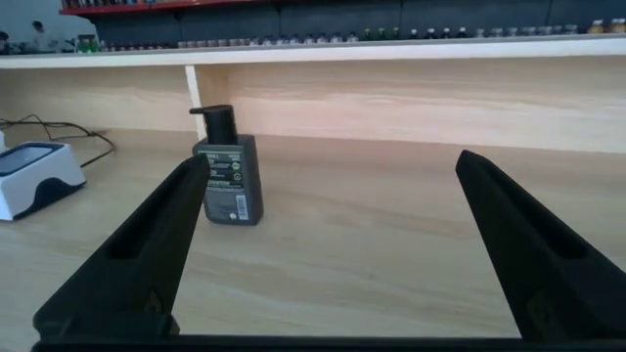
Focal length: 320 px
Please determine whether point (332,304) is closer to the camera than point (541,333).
No
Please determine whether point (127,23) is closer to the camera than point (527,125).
No
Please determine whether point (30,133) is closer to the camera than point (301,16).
Yes
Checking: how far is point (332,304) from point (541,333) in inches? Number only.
7.8
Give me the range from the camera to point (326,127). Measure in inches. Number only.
24.4
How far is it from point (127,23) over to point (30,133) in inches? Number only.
83.0
